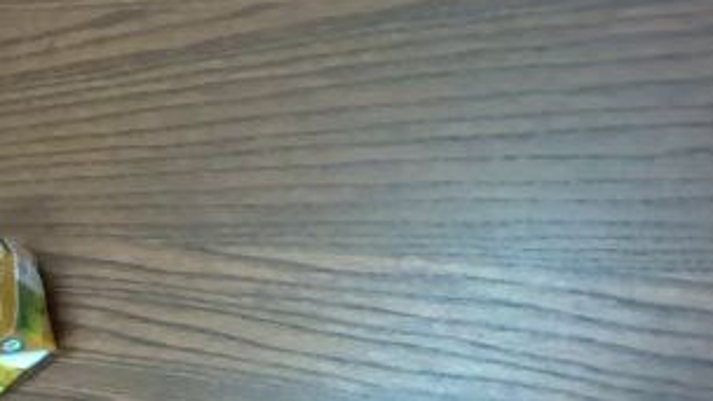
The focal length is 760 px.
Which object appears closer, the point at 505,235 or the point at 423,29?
the point at 505,235

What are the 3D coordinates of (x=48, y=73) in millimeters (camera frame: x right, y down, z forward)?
(-160, -66, 376)

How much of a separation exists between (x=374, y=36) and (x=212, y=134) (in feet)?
0.283

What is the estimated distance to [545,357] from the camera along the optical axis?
30.1 cm

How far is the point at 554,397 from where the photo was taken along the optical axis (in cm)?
29.6

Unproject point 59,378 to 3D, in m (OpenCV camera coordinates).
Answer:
(-0.134, 0.081, 0.327)

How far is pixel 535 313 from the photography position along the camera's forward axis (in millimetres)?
307

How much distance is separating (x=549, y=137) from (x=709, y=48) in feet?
0.230

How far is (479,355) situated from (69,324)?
0.181m

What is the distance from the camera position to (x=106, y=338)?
328 millimetres

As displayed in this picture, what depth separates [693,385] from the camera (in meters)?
0.292

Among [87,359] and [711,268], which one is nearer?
[711,268]

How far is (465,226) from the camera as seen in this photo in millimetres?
321

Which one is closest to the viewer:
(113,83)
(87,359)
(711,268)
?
(711,268)

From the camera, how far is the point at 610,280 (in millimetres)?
307

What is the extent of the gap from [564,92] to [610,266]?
74 millimetres

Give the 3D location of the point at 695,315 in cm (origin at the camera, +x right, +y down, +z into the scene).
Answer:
(12.2, 4.2, 29.9)

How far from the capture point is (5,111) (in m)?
0.374

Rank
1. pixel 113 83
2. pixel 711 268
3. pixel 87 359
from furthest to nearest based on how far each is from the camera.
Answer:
pixel 113 83, pixel 87 359, pixel 711 268

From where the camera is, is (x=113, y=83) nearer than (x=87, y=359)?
No

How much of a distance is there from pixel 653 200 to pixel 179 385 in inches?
8.03

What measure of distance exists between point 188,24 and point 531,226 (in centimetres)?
18.8

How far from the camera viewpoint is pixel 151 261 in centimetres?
33.6
